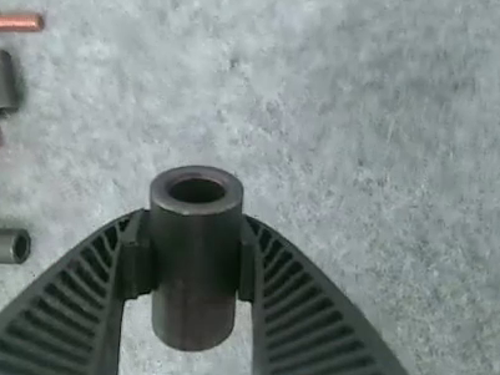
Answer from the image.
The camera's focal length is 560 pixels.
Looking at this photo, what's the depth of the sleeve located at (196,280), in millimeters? about 122 mm
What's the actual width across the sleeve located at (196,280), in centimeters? about 2.0 cm
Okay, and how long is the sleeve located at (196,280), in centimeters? about 4.3 cm
